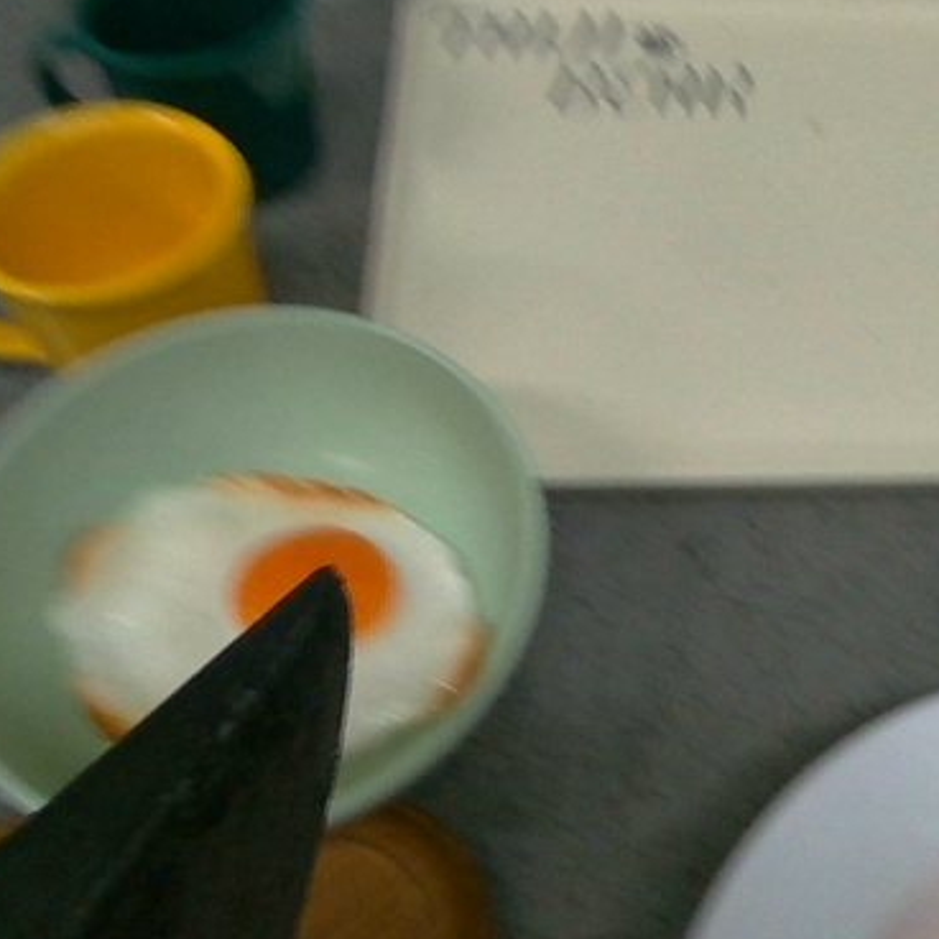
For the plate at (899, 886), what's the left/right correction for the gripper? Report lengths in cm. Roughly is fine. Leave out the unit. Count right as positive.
+6

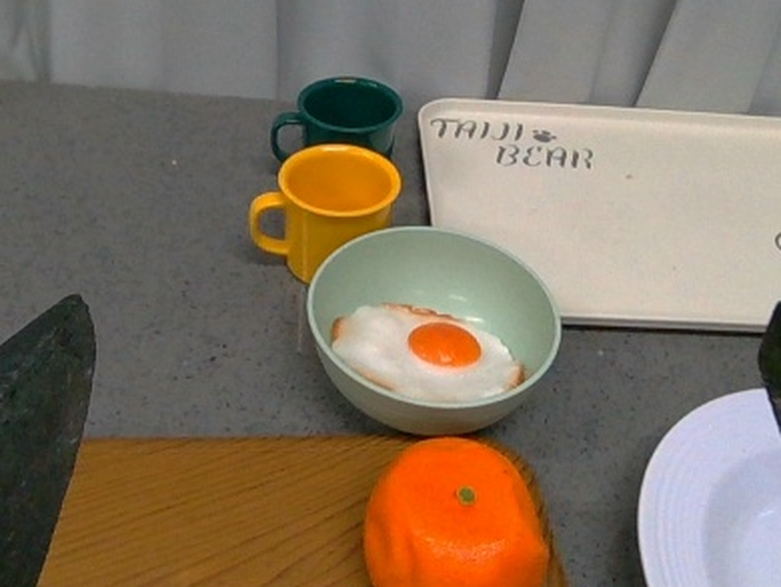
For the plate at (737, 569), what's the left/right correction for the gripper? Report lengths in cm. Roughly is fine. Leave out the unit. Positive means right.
+17

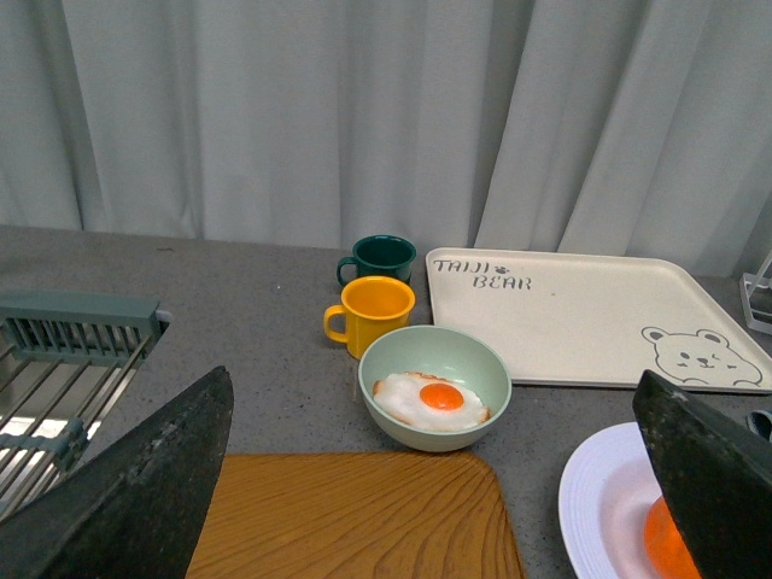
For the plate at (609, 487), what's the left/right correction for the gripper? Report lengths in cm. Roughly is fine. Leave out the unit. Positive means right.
+17

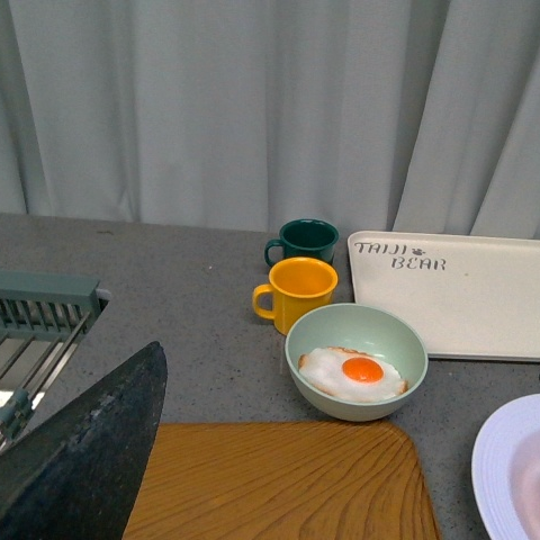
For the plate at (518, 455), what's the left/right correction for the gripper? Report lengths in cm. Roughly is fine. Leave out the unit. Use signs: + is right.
+17

